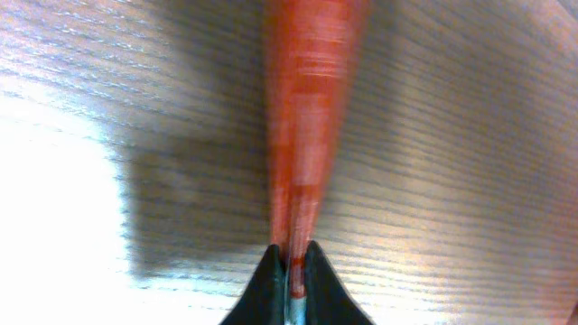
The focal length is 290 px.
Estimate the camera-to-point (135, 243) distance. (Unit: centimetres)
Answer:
9.2
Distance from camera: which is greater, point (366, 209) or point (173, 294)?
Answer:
point (366, 209)
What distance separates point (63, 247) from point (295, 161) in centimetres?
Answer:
7.4
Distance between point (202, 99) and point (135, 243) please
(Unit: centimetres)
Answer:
5.0
